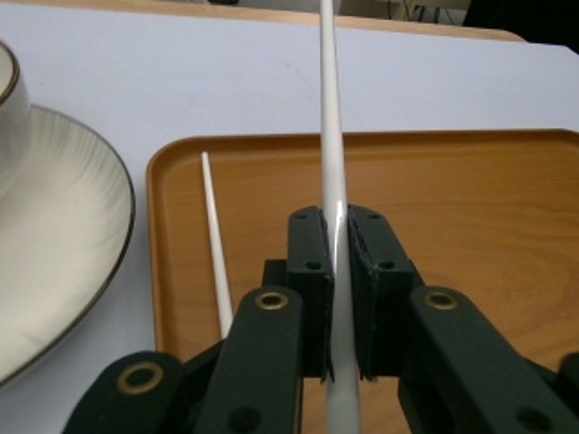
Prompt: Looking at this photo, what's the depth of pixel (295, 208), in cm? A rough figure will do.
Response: 23

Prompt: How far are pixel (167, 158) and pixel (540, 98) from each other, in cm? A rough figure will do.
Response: 40

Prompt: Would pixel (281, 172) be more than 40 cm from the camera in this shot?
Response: no

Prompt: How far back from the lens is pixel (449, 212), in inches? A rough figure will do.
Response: 10

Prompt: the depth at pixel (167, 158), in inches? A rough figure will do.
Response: 9

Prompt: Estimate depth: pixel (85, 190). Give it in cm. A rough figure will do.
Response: 20

